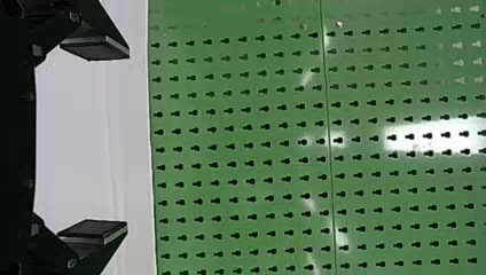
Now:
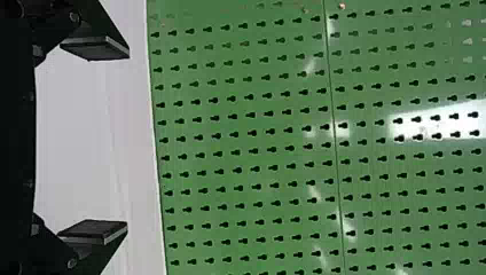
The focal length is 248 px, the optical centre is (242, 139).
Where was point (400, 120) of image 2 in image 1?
[394, 137]
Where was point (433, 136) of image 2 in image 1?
[426, 154]
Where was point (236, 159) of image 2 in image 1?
[232, 171]
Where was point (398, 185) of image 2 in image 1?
[391, 200]
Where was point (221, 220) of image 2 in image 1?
[215, 232]
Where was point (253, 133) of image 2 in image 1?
[250, 145]
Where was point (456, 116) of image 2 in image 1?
[448, 134]
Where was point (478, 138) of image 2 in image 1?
[468, 156]
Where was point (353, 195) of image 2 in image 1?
[347, 209]
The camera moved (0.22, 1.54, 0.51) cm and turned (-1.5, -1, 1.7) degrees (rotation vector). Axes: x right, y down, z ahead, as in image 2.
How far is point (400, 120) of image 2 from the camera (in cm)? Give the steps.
In image 1: (394, 137)
Lens distortion: small
Corrected for the turn = (394, 137) rotated by (1.5, 1, -1.7) degrees = (400, 126)
Disparity in y = 126 - 120 = 6 px, too small to triangulate
Depth by eye ≈ 68.1 cm
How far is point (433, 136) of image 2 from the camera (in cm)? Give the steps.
In image 1: (426, 154)
Lens distortion: small
Corrected for the turn = (426, 154) rotated by (1.5, 1, -1.7) degrees = (433, 142)
Disparity in y = 142 - 136 = 6 px, too small to triangulate
Depth by eye ≈ 67.9 cm
